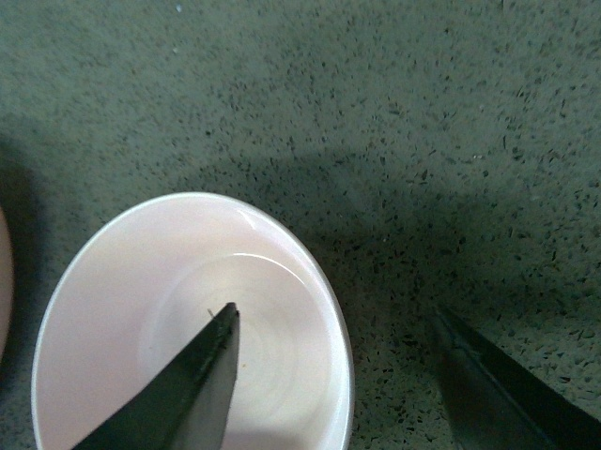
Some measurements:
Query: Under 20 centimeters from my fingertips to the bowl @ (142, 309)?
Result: Yes
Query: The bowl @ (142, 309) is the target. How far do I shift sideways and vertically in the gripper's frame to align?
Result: Left 7.8 centimeters; down 4.3 centimeters
